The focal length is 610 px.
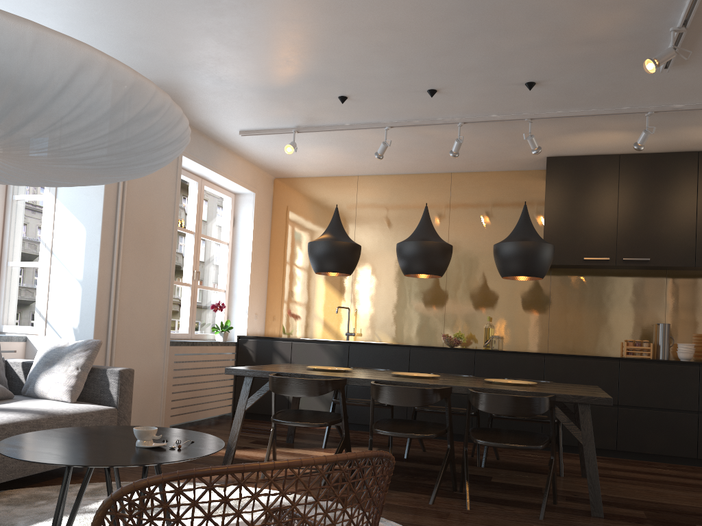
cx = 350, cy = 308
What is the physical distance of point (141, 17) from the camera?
364 cm

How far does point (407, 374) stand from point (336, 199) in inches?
123

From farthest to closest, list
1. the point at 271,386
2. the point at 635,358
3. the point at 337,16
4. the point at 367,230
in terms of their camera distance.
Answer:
the point at 367,230 > the point at 635,358 > the point at 271,386 > the point at 337,16

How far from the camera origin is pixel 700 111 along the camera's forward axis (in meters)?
4.58

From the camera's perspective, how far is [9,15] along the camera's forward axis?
138 centimetres

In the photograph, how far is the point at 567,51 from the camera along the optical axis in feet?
12.4

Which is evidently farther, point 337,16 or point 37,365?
point 37,365

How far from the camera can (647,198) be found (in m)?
5.57

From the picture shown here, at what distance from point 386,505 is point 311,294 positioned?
3894 mm

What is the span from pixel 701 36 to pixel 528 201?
2.89 metres

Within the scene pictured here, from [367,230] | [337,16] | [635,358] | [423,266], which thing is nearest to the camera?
[337,16]

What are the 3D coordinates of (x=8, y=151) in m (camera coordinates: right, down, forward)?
(-1.03, -0.47, 1.83)

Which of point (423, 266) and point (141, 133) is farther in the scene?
point (423, 266)

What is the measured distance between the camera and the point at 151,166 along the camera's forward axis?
85.4 inches

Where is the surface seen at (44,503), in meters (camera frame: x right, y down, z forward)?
(-1.56, 0.99, 3.09)

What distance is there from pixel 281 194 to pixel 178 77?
2.82m

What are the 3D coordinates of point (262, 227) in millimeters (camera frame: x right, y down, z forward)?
(-1026, -942, 7059)

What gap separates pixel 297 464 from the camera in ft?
3.65

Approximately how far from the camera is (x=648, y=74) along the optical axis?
4.03 metres

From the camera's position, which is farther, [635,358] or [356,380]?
[635,358]

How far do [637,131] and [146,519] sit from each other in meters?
5.23

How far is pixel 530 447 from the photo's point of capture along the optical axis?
3.38m

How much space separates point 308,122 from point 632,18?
2733mm
